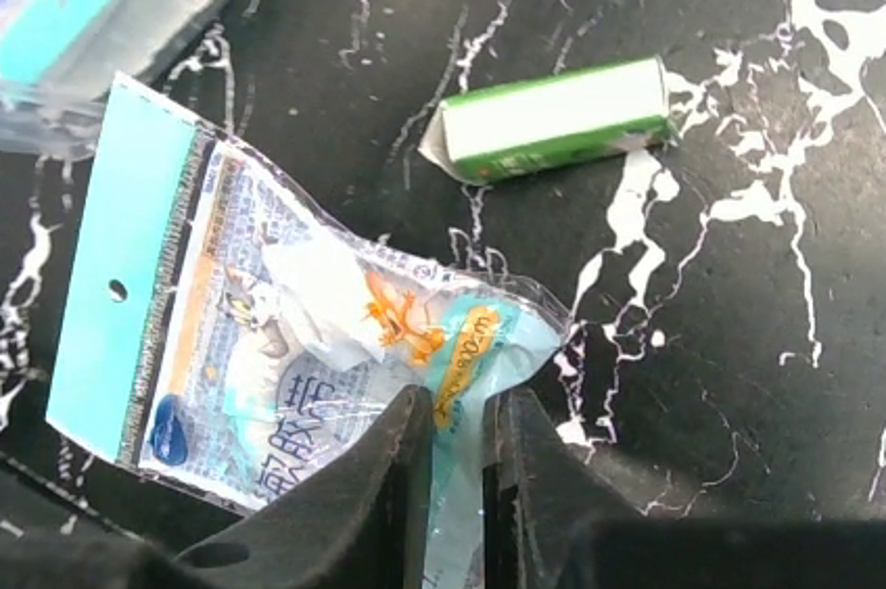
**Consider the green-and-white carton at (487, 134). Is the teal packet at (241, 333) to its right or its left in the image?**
left

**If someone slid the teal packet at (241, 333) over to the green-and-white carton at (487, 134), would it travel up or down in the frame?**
up

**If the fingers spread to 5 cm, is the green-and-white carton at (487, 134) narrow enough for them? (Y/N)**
Y

